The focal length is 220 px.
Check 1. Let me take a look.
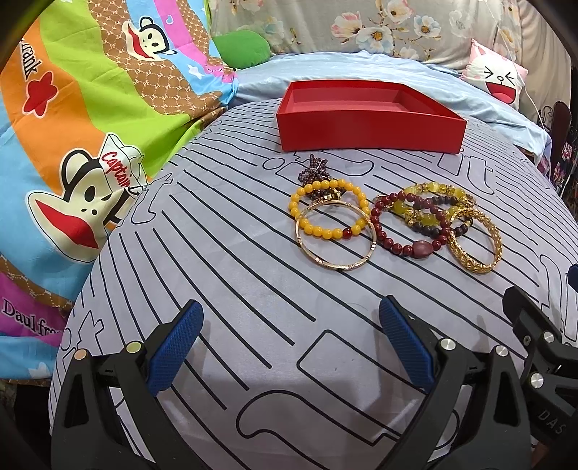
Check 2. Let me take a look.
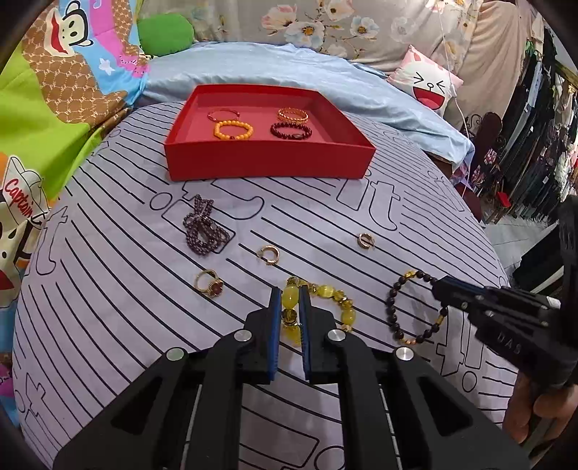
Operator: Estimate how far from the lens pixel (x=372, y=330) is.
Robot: 0.160 m or so.
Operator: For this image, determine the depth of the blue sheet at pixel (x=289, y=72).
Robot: Depth: 0.519 m.
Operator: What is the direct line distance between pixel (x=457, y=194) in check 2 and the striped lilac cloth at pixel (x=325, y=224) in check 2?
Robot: They're about 0.311 m apart.
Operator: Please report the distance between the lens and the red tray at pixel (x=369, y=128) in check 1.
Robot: It's roughly 0.221 m from the lens.
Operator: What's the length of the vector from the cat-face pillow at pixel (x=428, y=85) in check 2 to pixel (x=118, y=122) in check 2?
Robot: I'd say 1.334 m.
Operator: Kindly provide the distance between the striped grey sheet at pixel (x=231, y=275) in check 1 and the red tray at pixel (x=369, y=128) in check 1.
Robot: It's about 0.210 m.
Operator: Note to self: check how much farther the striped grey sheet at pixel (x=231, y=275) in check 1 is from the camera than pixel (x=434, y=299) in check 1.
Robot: The striped grey sheet at pixel (x=231, y=275) in check 1 sits 0.034 m further back.
